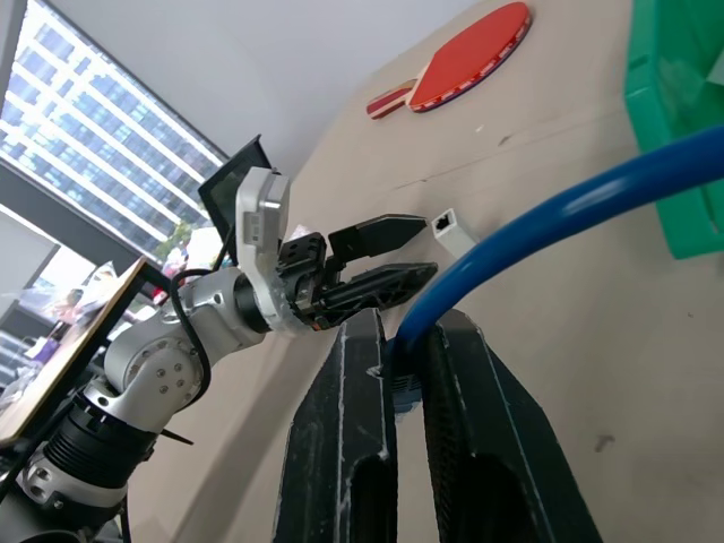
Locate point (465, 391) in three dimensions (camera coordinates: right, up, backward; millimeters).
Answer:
(16, -17, -65)

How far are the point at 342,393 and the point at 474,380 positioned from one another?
0.79 inches

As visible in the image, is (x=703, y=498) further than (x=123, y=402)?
No

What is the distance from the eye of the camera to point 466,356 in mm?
72

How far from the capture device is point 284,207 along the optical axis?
0.961 feet

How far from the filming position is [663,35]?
18.0 cm

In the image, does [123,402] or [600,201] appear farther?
[123,402]

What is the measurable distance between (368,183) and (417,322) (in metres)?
0.451

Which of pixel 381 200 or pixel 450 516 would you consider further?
pixel 381 200

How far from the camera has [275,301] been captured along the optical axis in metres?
0.304

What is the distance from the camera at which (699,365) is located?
157 millimetres

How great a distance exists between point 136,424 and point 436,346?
0.283 meters

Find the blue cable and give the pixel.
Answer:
(587,208)

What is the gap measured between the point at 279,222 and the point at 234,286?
6.8 centimetres

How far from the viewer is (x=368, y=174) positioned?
0.535 metres

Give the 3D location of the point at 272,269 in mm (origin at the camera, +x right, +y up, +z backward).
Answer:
(-57, 2, -301)

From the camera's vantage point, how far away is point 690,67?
19.5cm

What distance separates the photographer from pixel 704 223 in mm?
170
